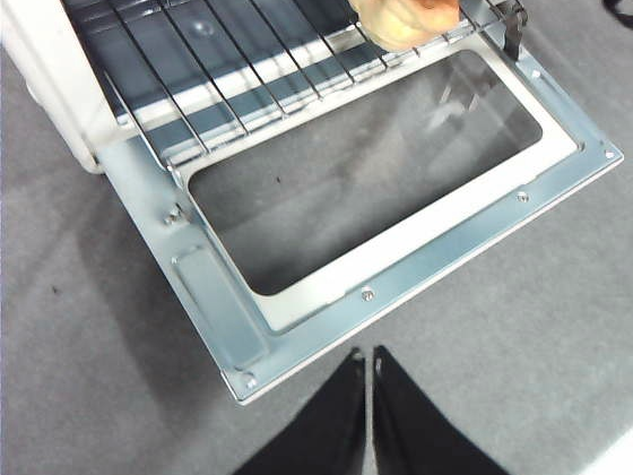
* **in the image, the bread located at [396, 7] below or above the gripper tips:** above
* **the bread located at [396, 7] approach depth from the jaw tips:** 0.20 metres
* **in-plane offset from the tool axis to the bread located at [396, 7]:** right by 0.01 metres, up by 0.09 metres
